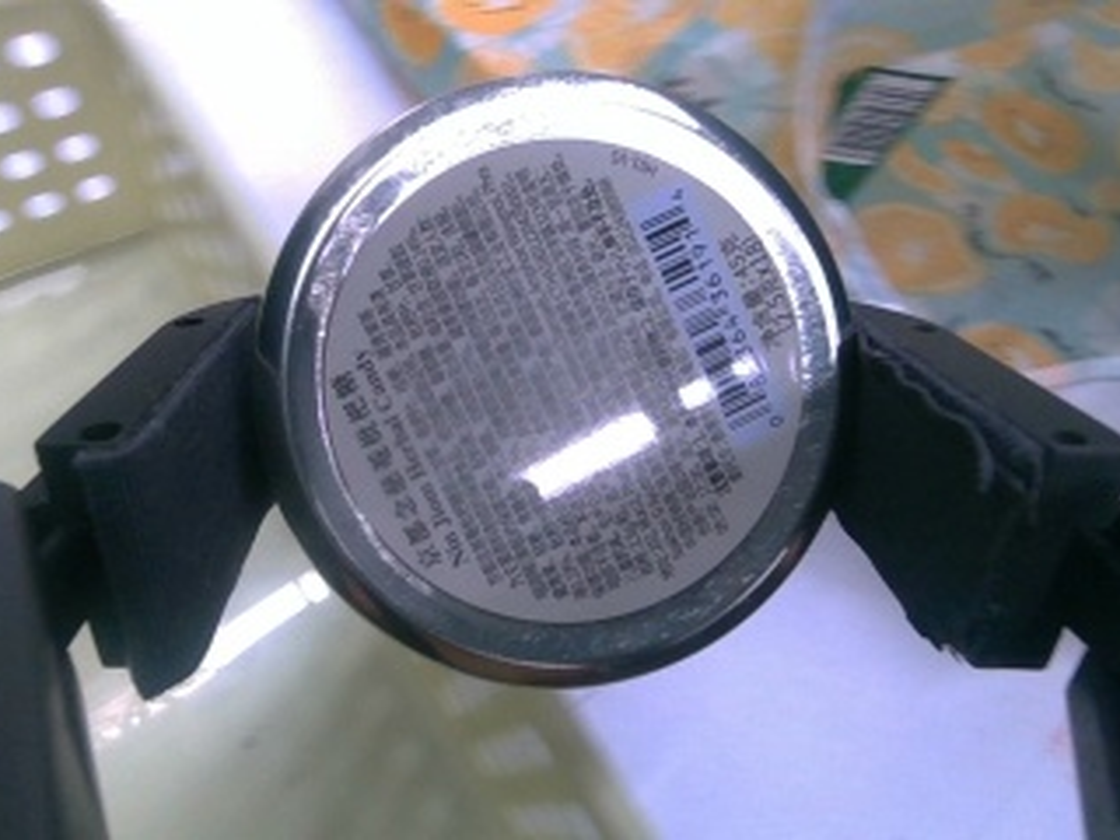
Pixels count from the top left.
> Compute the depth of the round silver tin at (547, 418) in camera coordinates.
0.08 m
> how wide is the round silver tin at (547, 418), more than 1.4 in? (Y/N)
Y
